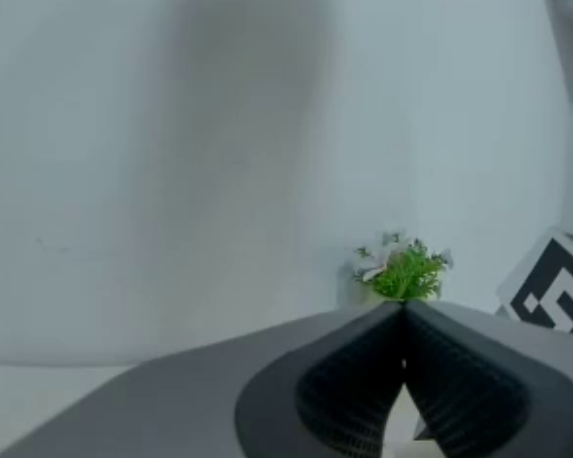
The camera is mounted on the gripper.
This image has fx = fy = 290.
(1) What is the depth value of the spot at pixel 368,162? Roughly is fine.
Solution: Around 483 mm
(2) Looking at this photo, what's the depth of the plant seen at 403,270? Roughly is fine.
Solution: Around 481 mm
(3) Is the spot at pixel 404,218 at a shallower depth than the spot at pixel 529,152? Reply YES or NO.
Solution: YES
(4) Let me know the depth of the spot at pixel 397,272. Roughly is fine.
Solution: Around 486 mm
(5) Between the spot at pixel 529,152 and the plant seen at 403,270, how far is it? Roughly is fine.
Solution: Around 756 mm
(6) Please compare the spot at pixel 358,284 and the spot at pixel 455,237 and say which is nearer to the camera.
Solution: The spot at pixel 358,284
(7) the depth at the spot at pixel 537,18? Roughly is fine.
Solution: Around 647 mm
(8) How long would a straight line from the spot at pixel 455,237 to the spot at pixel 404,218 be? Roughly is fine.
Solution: Around 200 mm
